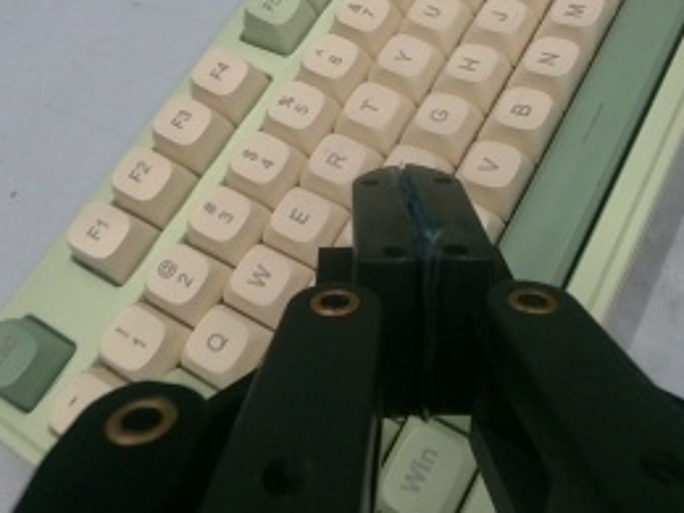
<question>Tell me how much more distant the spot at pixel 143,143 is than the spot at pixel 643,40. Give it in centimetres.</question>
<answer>The distance from the camera to the spot at pixel 143,143 exceeds that to the spot at pixel 643,40 by 2.3 cm.</answer>
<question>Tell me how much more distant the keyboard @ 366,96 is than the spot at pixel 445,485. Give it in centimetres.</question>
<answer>The distance from the camera to the keyboard @ 366,96 exceeds that to the spot at pixel 445,485 by 4.4 cm.</answer>
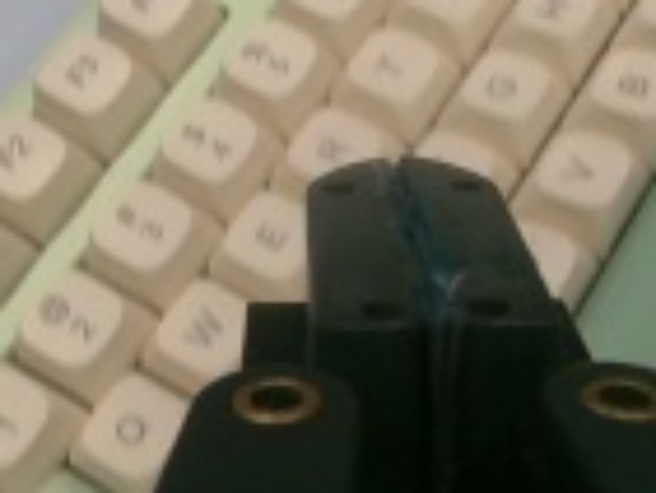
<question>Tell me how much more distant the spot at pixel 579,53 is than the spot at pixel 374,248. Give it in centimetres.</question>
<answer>The distance from the camera to the spot at pixel 579,53 exceeds that to the spot at pixel 374,248 by 7.6 cm.</answer>
